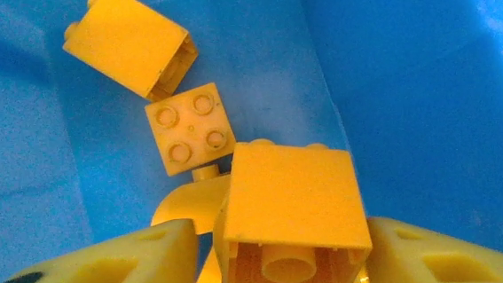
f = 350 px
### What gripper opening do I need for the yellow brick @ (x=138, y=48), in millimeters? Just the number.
31

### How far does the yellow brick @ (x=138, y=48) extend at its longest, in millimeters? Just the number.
47

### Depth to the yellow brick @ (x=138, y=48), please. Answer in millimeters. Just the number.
136

